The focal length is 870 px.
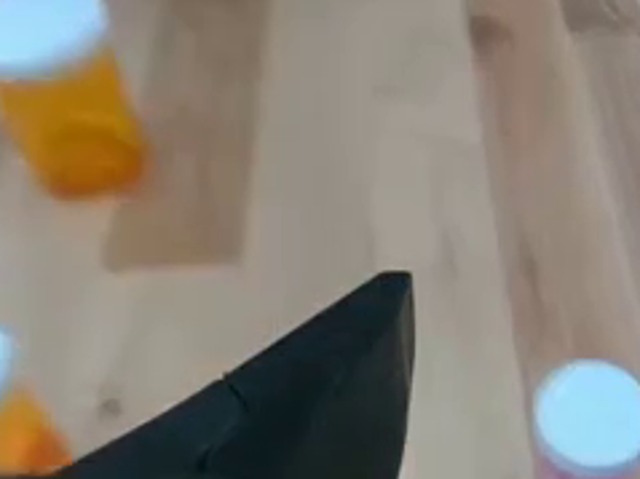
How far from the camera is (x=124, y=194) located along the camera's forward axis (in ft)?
1.087

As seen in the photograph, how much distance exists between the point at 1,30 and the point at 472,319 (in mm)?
173

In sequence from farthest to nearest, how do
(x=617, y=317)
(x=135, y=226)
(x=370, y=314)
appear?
(x=135, y=226), (x=617, y=317), (x=370, y=314)

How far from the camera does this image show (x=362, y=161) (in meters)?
0.328

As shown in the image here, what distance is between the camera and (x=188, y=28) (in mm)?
387

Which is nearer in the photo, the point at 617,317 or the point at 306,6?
the point at 617,317

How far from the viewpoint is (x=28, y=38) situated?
0.934 feet

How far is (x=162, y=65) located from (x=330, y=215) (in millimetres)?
111

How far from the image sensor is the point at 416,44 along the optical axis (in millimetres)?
367

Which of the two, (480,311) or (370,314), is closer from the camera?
(370,314)

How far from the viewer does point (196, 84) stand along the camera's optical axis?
1.195ft

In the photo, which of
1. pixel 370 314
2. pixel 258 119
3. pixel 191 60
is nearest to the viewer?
pixel 370 314

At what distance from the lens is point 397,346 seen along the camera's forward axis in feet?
0.308

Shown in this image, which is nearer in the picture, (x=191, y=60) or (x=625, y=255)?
(x=625, y=255)

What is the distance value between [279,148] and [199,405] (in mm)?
267

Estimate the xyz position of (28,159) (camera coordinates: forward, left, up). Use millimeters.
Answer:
(320, 97, 28)

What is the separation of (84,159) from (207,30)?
0.316 feet

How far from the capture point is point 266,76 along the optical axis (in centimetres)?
36.3

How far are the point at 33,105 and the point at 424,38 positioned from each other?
15.9 cm

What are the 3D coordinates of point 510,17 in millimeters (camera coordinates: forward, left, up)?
(372, -84, 100)

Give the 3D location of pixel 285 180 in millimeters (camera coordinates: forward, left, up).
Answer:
(327, 11, 22)

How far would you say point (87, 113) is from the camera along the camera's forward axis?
0.999ft
